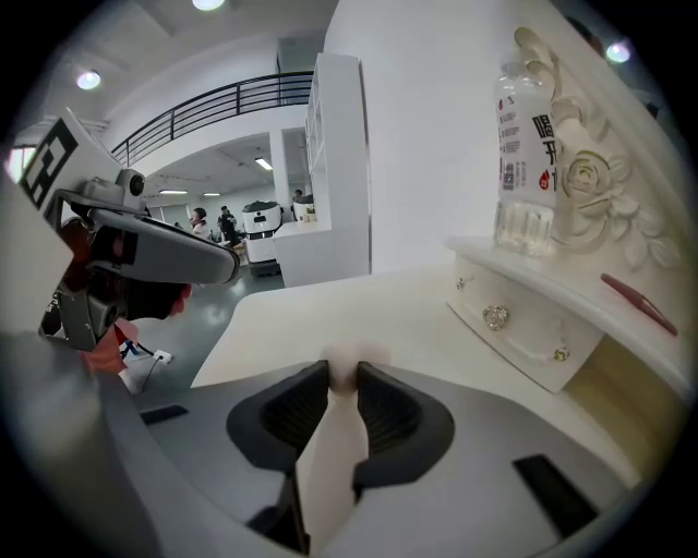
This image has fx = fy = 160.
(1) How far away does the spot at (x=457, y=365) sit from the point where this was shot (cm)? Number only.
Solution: 12.2
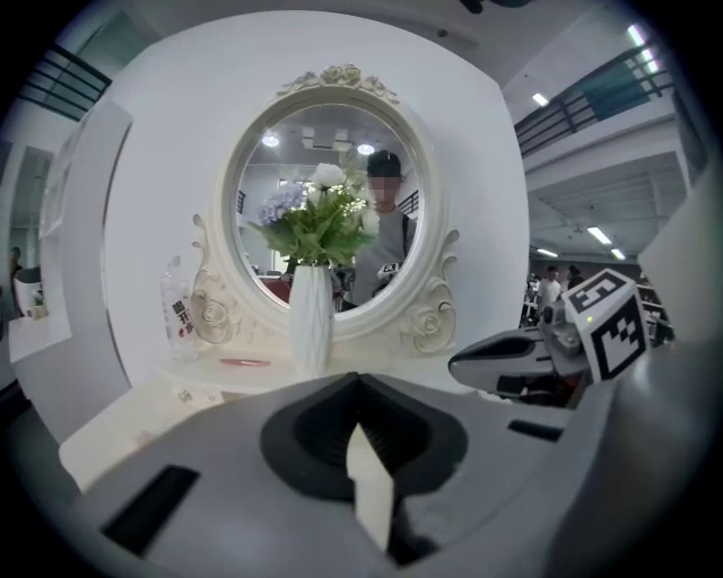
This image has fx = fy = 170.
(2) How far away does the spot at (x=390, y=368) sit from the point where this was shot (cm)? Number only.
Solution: 35.6
